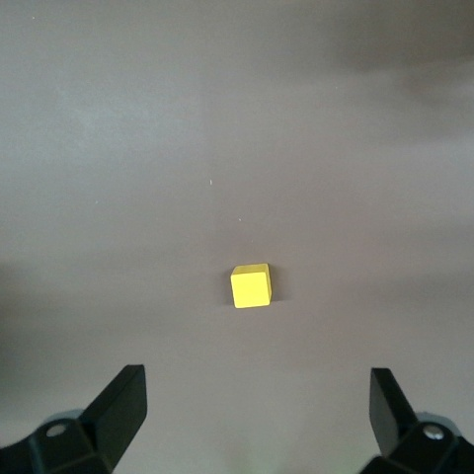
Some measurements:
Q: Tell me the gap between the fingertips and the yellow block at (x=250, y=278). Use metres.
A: 0.366 m
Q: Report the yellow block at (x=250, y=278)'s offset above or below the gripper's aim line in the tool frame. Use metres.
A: down by 0.038 m
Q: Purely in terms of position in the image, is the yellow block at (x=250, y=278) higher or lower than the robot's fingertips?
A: higher
